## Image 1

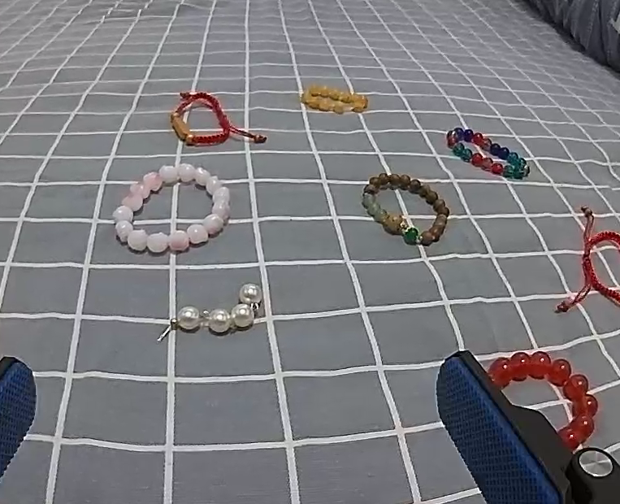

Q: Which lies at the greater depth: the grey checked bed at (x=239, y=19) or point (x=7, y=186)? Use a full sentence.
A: Of the grey checked bed at (x=239, y=19) and point (x=7, y=186), the one sitting further away is the grey checked bed at (x=239, y=19).
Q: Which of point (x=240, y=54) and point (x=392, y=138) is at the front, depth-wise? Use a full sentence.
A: Depth-wise, of point (x=240, y=54) and point (x=392, y=138), the nearer is point (x=392, y=138).
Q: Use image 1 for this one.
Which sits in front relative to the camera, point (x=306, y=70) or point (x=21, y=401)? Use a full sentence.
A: When point (x=306, y=70) and point (x=21, y=401) are compared by distance to the camera, the closer is point (x=21, y=401).
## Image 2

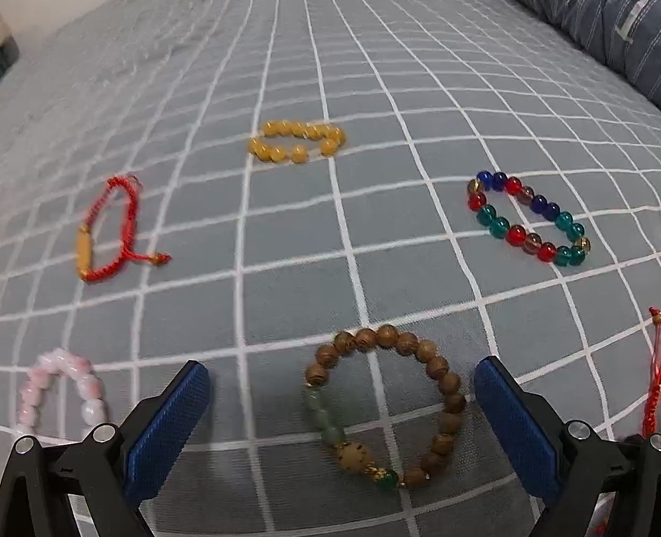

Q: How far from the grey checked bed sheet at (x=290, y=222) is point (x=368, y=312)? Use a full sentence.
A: The segment joining point (x=368, y=312) and the grey checked bed sheet at (x=290, y=222) has a length of 2.4 in.
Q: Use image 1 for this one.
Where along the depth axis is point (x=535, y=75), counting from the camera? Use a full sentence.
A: The z-distance from the camera to point (x=535, y=75) is 22.8 in.
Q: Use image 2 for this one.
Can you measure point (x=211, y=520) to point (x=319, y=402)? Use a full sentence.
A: The distance from point (x=211, y=520) to point (x=319, y=402) is 2.5 in.
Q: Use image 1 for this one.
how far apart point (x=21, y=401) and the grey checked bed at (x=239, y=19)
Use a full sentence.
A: Going straight from point (x=21, y=401) to the grey checked bed at (x=239, y=19) covers 24.7 in.
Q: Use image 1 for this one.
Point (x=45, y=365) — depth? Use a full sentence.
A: Point (x=45, y=365) lies at roughly 8.4 in from the camera.
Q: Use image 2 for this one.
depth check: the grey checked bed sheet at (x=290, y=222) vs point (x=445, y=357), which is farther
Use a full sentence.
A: Given the grey checked bed sheet at (x=290, y=222) and point (x=445, y=357), the farther one from the lens is the grey checked bed sheet at (x=290, y=222).
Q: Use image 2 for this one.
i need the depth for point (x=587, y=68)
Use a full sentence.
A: The distance between the camera and point (x=587, y=68) comes out to 12.1 in.
